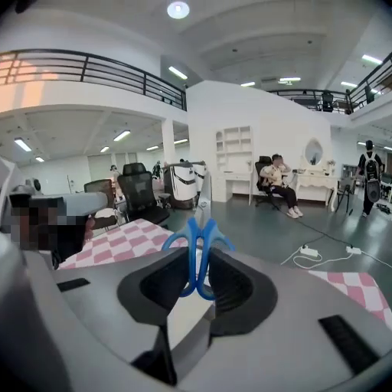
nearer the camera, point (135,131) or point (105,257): Point (105,257)
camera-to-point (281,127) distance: 2.03 m
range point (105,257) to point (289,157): 3.25 m
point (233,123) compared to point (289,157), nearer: Point (289,157)
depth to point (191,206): 2.58 m
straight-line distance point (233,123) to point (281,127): 1.17 m
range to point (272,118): 2.06 m
